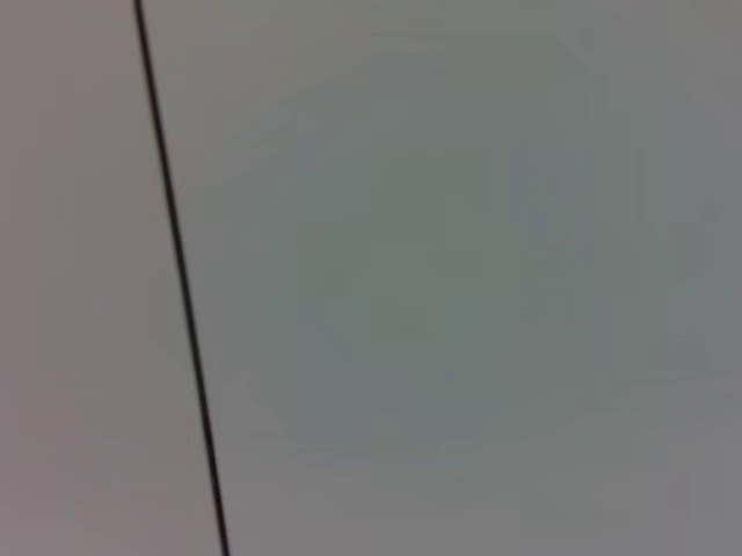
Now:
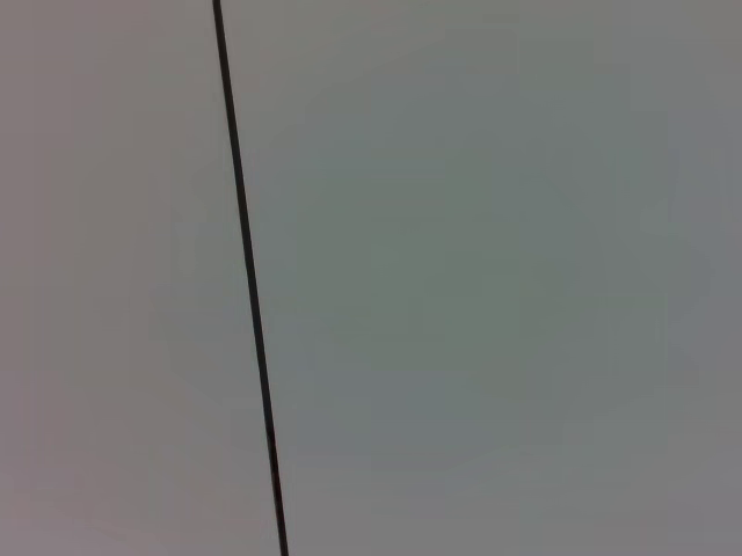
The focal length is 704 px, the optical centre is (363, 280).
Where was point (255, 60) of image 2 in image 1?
[182, 51]
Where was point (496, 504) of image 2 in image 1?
[440, 501]
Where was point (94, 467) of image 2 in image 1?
[23, 477]
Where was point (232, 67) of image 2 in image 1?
[158, 58]
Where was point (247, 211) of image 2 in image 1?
[178, 208]
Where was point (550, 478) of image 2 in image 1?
[493, 474]
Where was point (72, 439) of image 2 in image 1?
out of view
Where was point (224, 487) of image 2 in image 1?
[160, 493]
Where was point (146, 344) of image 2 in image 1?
[74, 348]
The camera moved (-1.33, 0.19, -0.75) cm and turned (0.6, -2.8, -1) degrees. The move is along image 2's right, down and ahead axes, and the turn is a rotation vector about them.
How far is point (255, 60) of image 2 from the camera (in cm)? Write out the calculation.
Match in image 1: (182, 51)
Lens distortion: small
With the camera's turn undone = (182, 51) rotated by (-0.6, 2.8, 1) degrees = (223, 59)
Disparity in x = 223 - 255 = -32 px
Pixels from centre = 223 - 363 = -140 px
Depth = (focal length · move right - pixels from centre · move ahead) / disparity = (704 · (-1.33) - (-140) · (-0.75)) / (-32) = (-936.32 - 105) / (-32) = -1041.32 / (-32) = 32.5 cm
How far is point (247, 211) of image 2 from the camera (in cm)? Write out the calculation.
Match in image 1: (178, 208)
Lens distortion: small
With the camera's turn undone = (178, 208) rotated by (-0.6, 2.8, 1) degrees = (216, 213)
Disparity in x = 216 - 247 = -31 px
Pixels from centre = 216 - 363 = -147 px
Depth = (focal length · move right - pixels from centre · move ahead) / disparity = (704 · (-1.33) - (-147) · (-0.75)) / (-31) = (-936.32 - 110.25) / (-31) = -1046.57 / (-31) = 33.8 cm
